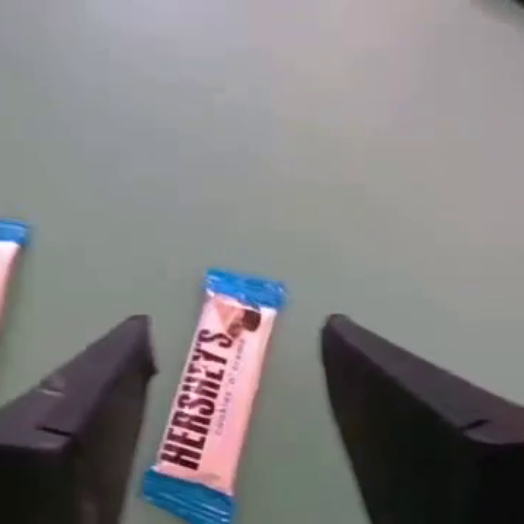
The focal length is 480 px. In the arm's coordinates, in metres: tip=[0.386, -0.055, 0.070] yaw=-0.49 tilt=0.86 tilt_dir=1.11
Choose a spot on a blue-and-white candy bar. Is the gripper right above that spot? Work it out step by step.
Blue-and-white candy bar: at (210, 382)
Spot straight below the gripper: (234, 410)
Error right in the image ≈ -0.008 m
Error up in the image ≈ 0.011 m
Image right, in the arm's axes = (cos(yaw), sin(yaw)) = (cos(-0.49), sin(-0.49)) = (0.882, -0.471)
Image up, in the arm's axes = (-sin(yaw), cos(yaw)) = (0.471, 0.882)
Move = error right × image right + error up × image up = -0.008 × (0.882, -0.471) + 0.011 × (0.471, 0.882) = (-0.002, 0.013) m
New position = tip + move = (0.386, -0.055) + (-0.002, 0.013) = (0.384, -0.042) m
Distance to move = √((-0.002)² + 0.013²) = 0.013 m
Lined up (within 0.02 m)? 0.013 < 0.02, so yes
